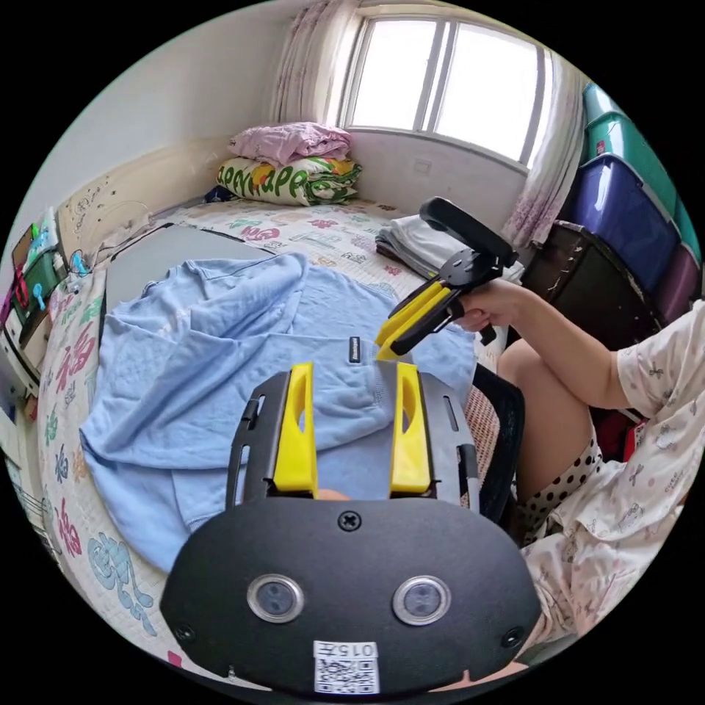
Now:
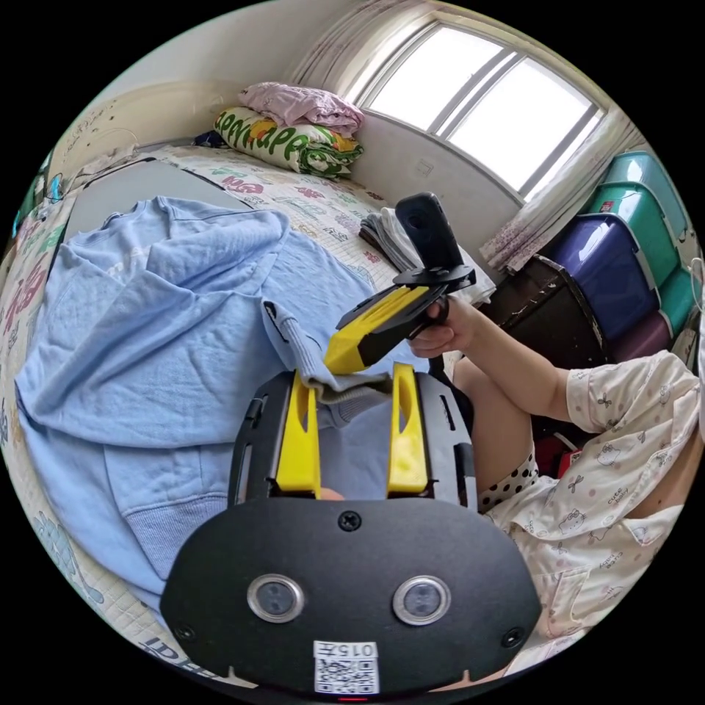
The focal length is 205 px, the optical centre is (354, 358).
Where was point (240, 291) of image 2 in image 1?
[274, 331]
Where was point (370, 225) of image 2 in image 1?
[384, 240]
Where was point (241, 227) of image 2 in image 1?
[265, 275]
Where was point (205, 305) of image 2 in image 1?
[247, 349]
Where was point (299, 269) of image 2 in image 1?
[324, 299]
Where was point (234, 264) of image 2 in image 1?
[265, 309]
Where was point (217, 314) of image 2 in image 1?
[259, 354]
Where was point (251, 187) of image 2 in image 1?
[268, 233]
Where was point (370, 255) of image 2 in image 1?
[390, 269]
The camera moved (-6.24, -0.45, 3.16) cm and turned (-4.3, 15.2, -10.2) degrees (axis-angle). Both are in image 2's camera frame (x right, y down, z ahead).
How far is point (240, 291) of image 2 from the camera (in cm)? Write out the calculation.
In image 1: (274, 331)
Lens distortion: too large to triangulate
Estimated depth ~ 40.1 cm
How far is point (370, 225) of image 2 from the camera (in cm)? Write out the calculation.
In image 1: (384, 240)
Lens distortion: too large to triangulate
Estimated depth ~ 89.9 cm
